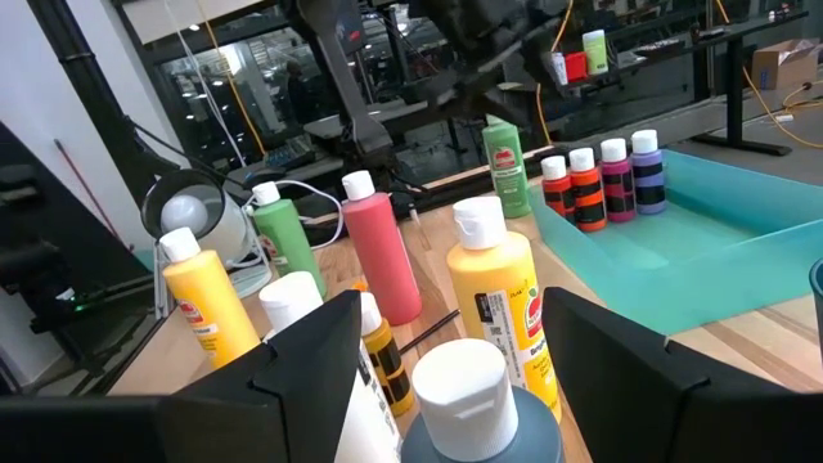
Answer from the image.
If the translucent green tray seen at <684, 268> were pushed sideways toward the image's middle, would it go right or left? Return JSON.
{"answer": "left"}
Someone directly behind the camera, looking where it looks, wants to face the translucent green tray seen at <684, 268>. Should they turn right or left? Return JSON.
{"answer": "right"}
